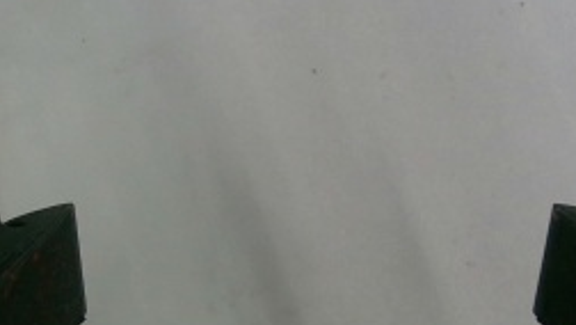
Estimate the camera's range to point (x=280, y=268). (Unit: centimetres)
about 16.0 centimetres
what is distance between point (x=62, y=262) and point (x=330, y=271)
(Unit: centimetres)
about 9.3 centimetres
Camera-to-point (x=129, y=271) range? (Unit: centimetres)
about 16.2 centimetres
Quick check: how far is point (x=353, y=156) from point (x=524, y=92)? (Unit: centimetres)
about 5.7 centimetres
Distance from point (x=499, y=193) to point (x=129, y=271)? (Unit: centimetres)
about 12.3 centimetres
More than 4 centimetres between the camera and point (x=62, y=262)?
yes
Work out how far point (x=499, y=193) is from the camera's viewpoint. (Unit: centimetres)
about 16.0 centimetres
